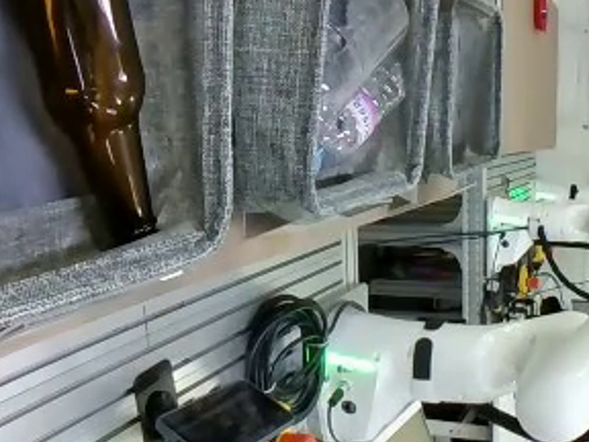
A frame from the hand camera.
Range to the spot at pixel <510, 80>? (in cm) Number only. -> 207.9
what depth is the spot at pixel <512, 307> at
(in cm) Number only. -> 226.3
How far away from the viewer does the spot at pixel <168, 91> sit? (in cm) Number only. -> 44.4
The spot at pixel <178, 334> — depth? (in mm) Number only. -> 757
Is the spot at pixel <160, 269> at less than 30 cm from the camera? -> no
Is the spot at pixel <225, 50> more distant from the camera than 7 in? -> yes
